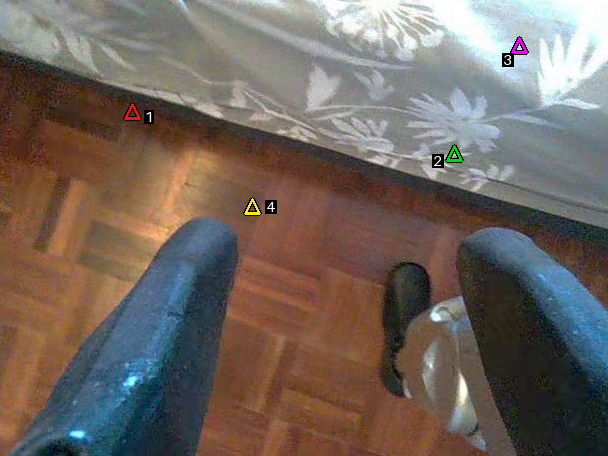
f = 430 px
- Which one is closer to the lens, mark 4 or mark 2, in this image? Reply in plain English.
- Of the two, mark 4 and mark 2, the one nearest the camera is mark 2.
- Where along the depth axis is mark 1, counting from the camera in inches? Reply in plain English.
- Mark 1 appears at a camera distance of 27 inches.
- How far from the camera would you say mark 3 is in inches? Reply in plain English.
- From where the picture was taken, mark 3 is about 11 inches away.
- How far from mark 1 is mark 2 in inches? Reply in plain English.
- Measured point to point, mark 2 and mark 1 are 20 inches apart.
